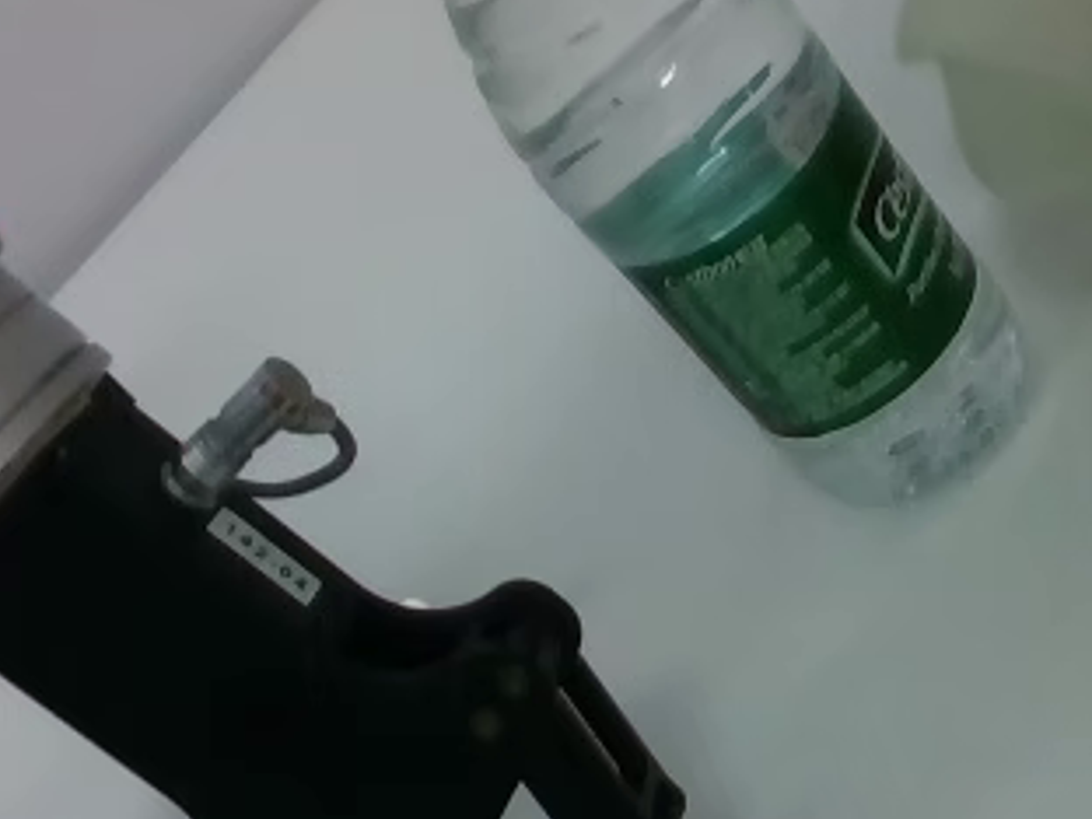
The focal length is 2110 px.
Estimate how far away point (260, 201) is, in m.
0.785
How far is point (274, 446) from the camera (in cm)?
65.1
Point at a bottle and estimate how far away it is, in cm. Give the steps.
Position in the image: (652, 71)
Edges: (559, 203), (804, 23)
Size in pixels = sqrt((804 - 559)^2 + (203 - 23)^2) = 304 px
True size ≈ 5.8 cm
Depth = focal length * true size / size in pixels = 2110 * 5.8 / 304 = 40.3 cm
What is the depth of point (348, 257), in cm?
71.0
